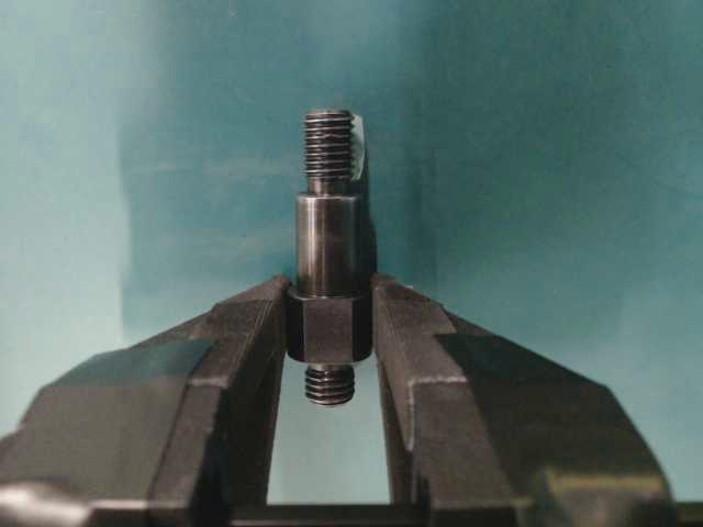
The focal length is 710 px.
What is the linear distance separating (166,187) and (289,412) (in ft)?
0.192

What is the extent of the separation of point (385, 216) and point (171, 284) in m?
0.049

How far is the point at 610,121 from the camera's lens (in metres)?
0.149

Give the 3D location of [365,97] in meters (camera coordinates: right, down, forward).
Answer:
(0.004, -0.036, 0.147)

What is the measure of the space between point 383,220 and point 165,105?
0.051 m

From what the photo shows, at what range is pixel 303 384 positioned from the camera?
171 millimetres

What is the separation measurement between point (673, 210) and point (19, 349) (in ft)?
0.487

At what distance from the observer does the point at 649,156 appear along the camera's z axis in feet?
0.497

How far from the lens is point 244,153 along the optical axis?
149 millimetres

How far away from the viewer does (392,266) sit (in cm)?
15.7

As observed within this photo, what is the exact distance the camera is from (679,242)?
15.7 centimetres

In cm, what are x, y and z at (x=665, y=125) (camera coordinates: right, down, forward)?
(6.7, -3.1, 14.9)

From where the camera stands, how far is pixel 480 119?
149 mm

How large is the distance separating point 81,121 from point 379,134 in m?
0.061

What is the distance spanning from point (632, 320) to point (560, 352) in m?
0.018

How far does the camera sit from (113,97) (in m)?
0.145

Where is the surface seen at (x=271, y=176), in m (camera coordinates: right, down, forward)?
(-0.016, -0.021, 0.151)

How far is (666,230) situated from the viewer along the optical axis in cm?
15.6
